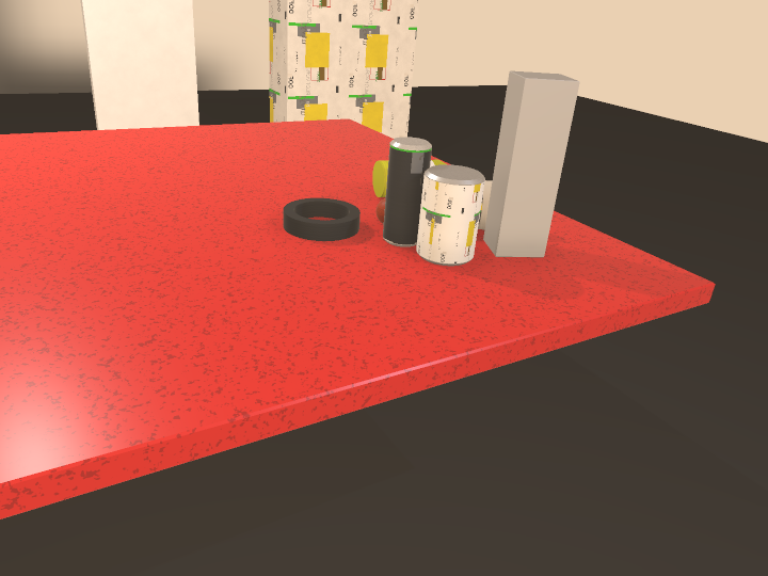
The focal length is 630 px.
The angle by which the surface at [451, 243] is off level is 90 degrees.
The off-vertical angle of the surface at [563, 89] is 0 degrees.
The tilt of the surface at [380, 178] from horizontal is 89 degrees.
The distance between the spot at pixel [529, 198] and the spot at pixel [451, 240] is 11.7 centimeters.
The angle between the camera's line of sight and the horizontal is 26 degrees.
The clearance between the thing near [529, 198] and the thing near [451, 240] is 3.0 centimeters.
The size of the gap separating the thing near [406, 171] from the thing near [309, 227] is 3.6 centimeters.
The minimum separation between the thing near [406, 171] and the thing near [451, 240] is 0.4 centimeters.
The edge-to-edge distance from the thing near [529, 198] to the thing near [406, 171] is 8.9 centimeters.
